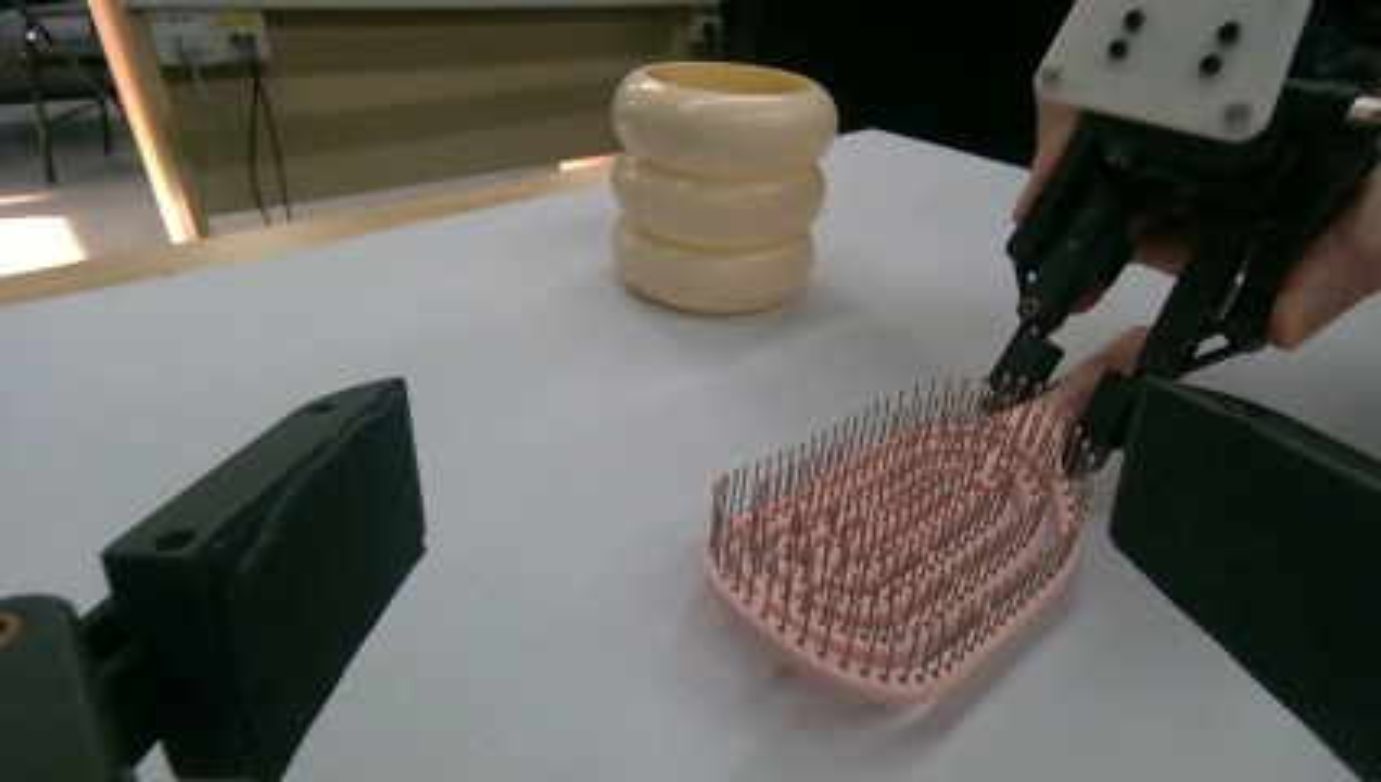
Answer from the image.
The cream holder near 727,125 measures 98 mm across.
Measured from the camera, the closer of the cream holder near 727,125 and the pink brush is the pink brush.
